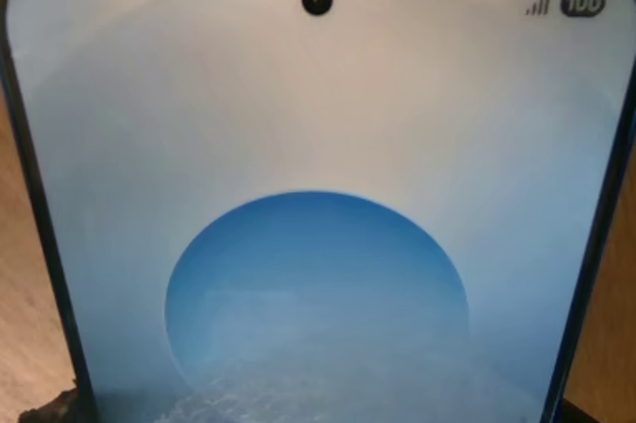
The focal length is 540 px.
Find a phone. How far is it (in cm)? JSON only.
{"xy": [322, 123], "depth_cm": 6.8}
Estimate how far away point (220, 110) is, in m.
0.067
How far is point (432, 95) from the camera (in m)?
0.066
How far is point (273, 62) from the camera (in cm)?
6.5
